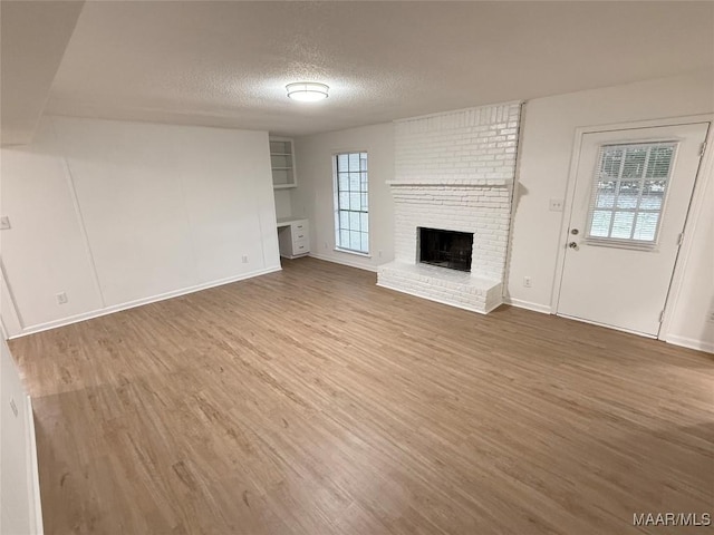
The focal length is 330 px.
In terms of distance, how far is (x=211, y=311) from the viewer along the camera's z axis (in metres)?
4.17

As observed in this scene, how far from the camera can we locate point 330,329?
142 inches

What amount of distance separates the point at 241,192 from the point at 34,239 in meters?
2.51

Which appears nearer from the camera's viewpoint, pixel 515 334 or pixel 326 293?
pixel 515 334

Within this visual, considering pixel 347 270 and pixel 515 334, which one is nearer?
pixel 515 334

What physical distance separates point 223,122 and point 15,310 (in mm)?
3190

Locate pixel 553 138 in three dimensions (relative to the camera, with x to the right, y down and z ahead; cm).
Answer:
(206, -135, 343)

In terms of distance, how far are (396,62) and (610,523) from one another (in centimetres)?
285

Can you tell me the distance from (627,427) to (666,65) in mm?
2624

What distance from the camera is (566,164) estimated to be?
11.2 feet

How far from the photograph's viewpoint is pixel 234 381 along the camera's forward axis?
2.72 metres

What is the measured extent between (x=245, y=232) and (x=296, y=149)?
7.25 feet

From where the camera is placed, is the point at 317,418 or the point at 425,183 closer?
the point at 317,418

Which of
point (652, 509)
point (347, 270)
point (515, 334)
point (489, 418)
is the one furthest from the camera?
point (347, 270)

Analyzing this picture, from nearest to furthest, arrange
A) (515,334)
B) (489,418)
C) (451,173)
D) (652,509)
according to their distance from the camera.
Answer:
(652,509) → (489,418) → (515,334) → (451,173)

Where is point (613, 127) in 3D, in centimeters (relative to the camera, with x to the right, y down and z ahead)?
(240, -131, 307)

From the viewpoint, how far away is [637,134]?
2.97 m

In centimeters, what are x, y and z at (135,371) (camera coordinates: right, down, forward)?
(-196, 92, 290)

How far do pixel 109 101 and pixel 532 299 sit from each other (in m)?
4.87

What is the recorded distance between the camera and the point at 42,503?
1.72 m

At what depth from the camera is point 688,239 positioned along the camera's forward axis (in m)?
2.90

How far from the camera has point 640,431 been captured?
6.88 ft

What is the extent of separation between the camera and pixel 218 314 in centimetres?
407
